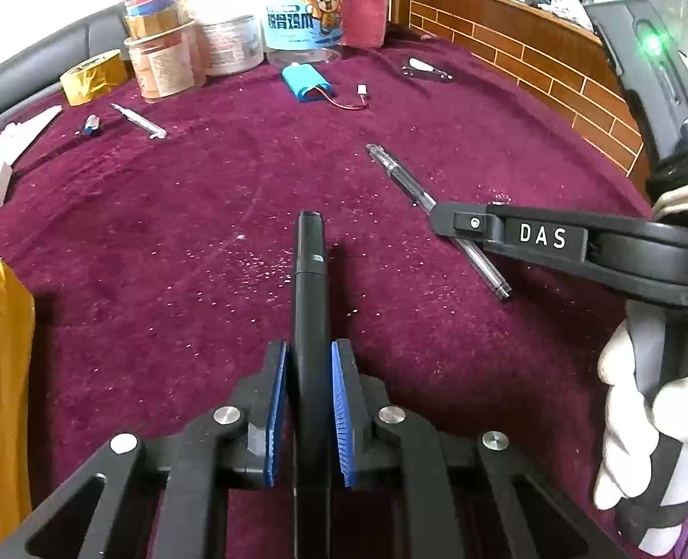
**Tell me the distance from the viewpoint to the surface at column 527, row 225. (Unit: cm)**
9.2

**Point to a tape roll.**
column 93, row 77

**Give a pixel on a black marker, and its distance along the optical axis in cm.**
column 309, row 287, 13.3 cm

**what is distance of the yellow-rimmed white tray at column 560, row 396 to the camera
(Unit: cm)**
yellow-rimmed white tray not visible

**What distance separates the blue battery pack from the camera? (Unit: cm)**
27.9

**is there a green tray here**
no

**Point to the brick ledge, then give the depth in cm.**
column 545, row 66, 64.2 cm

